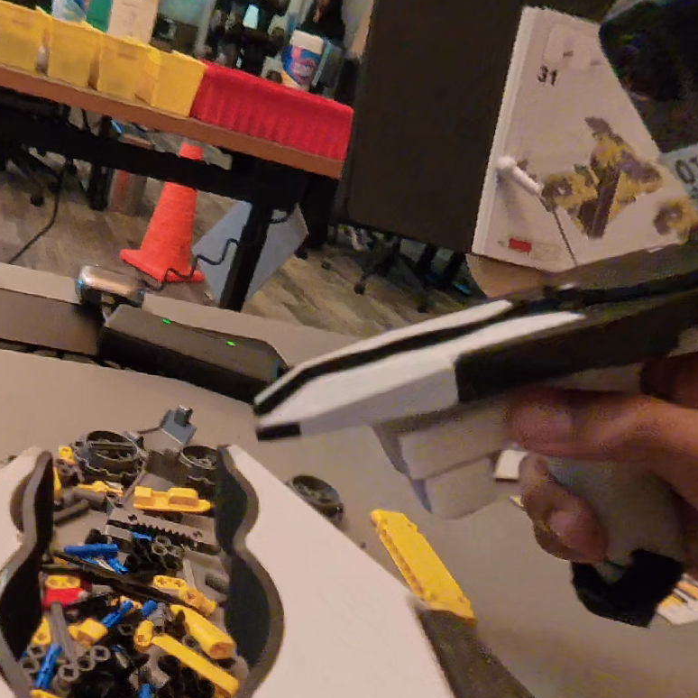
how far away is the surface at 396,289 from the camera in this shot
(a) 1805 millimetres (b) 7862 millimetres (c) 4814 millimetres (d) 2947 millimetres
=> c
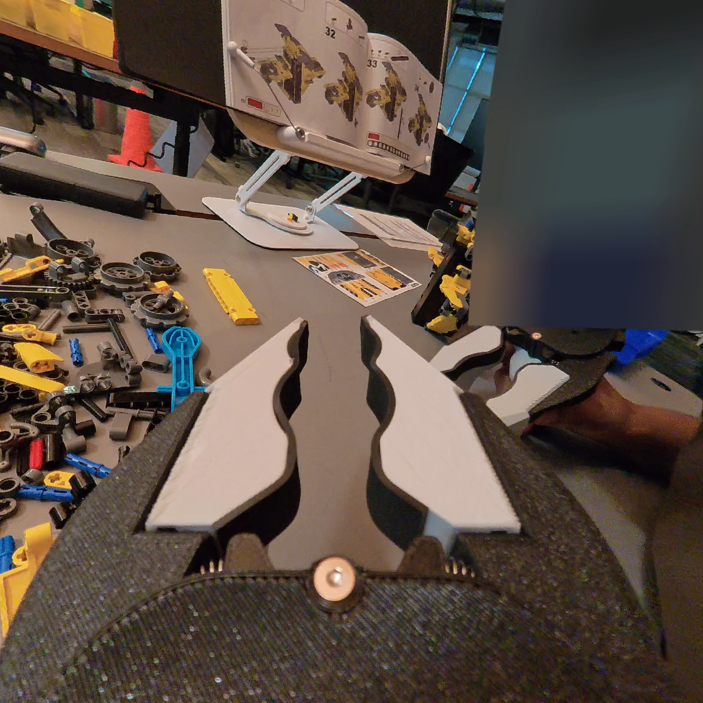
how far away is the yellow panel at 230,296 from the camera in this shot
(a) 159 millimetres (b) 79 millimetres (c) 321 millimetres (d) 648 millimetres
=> c
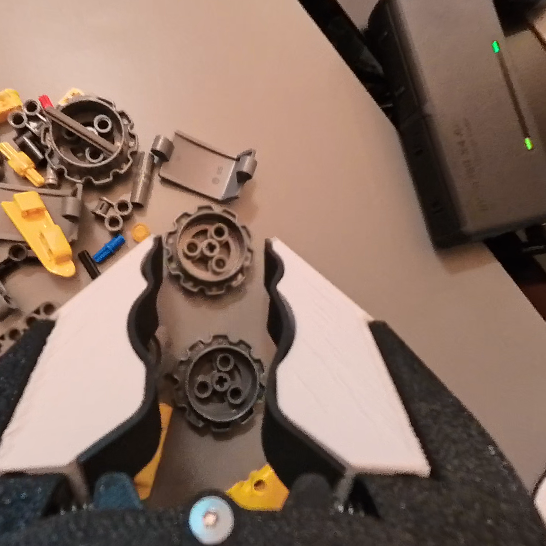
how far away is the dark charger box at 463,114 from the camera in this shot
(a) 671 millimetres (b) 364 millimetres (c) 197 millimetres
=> c
